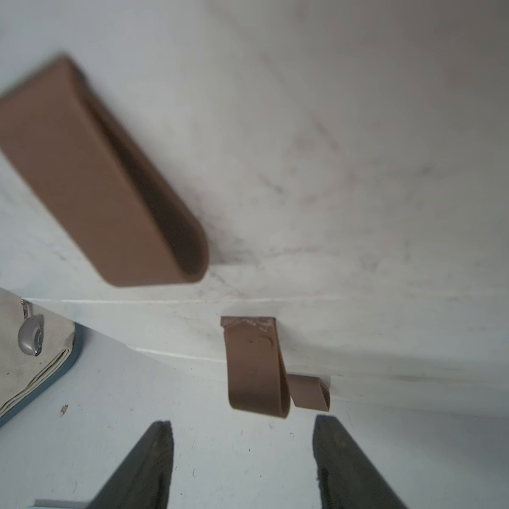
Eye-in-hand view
Question: From the tips of the fingers, how far is it to the brown handle located at column 63, row 142? Answer in a sentence.
Answer: The distance from the fingertips to the brown handle located at column 63, row 142 is 8.9 cm.

